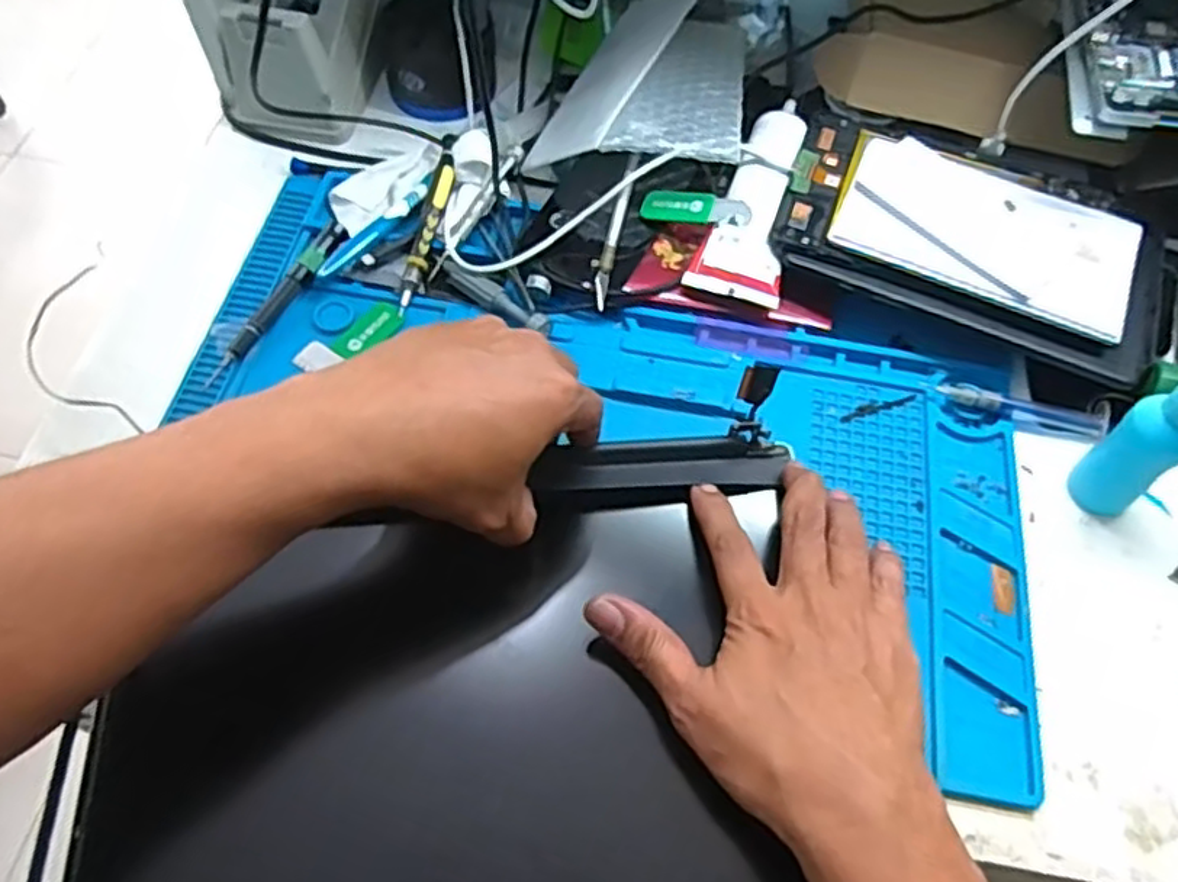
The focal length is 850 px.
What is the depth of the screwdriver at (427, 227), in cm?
53.9
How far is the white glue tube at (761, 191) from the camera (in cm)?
54.2
